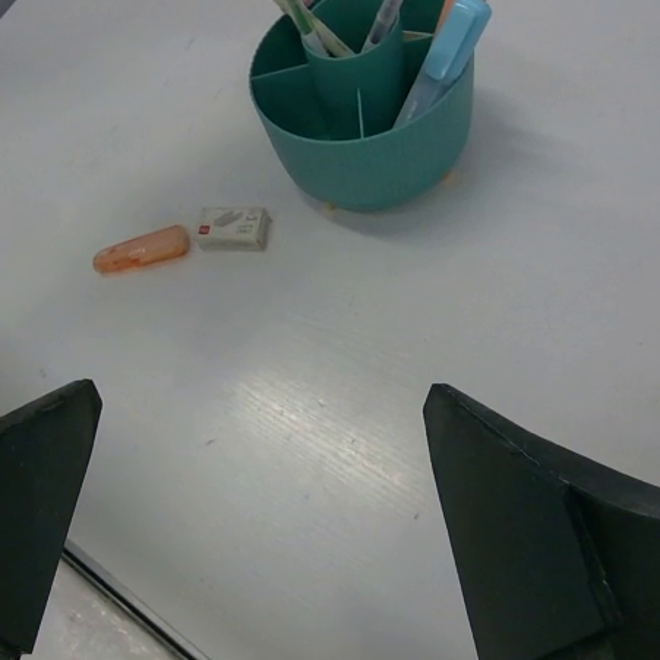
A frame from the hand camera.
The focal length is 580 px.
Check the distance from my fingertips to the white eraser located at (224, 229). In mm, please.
315 mm
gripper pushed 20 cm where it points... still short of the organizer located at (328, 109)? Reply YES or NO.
YES
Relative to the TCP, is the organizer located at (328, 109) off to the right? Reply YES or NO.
YES
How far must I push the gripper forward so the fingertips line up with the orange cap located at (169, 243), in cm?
26.5 cm
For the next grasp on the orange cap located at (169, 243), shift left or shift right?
left
